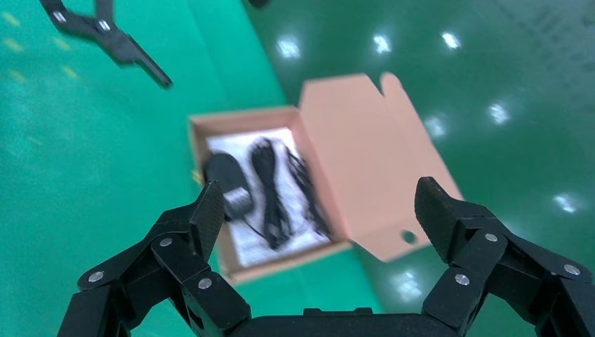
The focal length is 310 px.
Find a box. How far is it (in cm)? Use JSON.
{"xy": [368, 152], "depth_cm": 52.0}
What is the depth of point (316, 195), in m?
0.50
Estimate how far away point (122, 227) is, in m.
0.40
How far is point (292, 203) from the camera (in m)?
0.49
